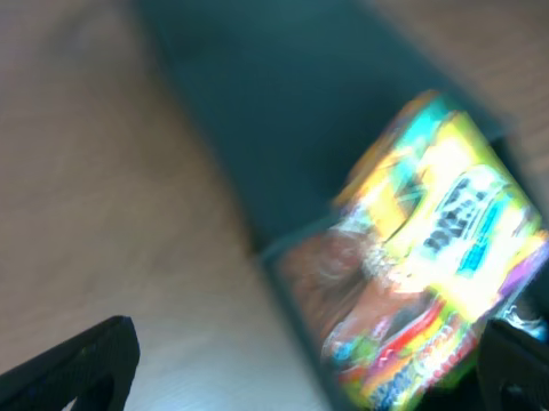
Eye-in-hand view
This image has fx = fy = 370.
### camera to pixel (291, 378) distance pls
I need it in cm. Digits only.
28.4

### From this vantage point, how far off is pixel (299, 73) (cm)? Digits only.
29.3

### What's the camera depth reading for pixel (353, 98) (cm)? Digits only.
27.8

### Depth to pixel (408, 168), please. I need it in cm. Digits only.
22.1

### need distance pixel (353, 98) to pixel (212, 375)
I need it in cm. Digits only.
23.0

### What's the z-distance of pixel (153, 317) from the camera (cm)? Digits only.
27.2

